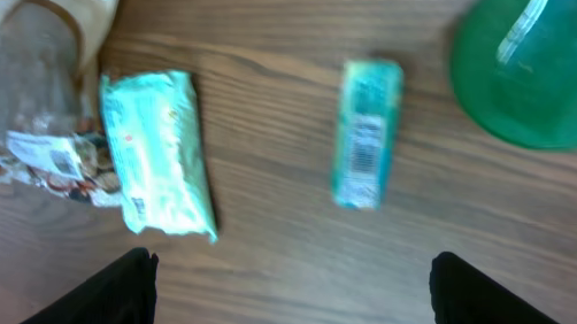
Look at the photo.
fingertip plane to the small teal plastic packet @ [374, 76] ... 4.0 in
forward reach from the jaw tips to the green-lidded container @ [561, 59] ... 2.1 in
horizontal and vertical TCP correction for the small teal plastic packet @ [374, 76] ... right 1.3 in; up 0.9 in
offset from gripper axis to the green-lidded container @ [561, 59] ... right 3.4 in; up 1.7 in
